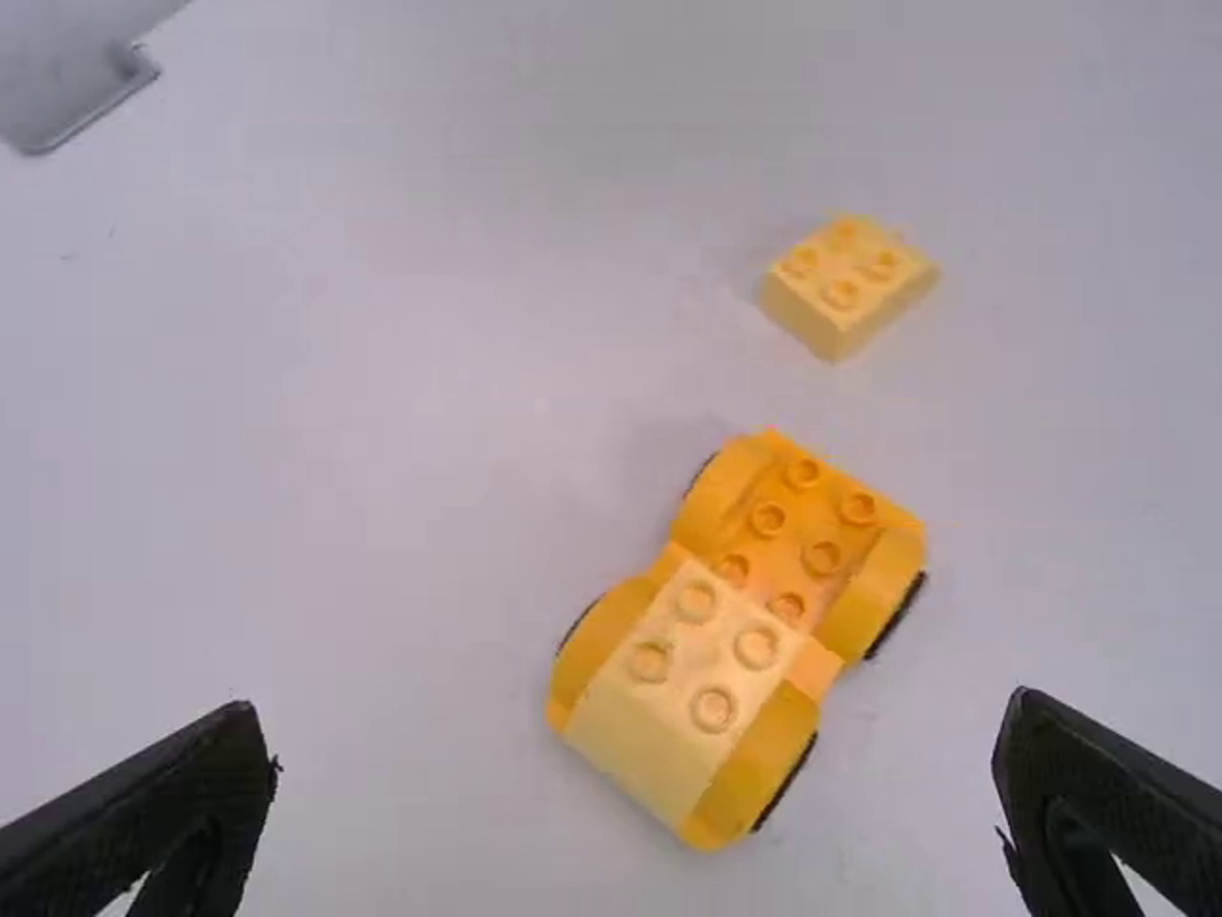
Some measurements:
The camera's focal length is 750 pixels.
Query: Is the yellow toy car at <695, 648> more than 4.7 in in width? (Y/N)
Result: N
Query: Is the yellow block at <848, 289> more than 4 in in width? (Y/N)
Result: N
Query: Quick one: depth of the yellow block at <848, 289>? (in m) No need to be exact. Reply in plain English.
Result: The distance from the camera to the yellow block at <848, 289> is 0.22 m.
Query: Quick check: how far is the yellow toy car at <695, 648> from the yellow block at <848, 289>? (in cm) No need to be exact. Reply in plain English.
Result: A string stretched from the yellow toy car at <695, 648> to the yellow block at <848, 289> would measure 12 cm.
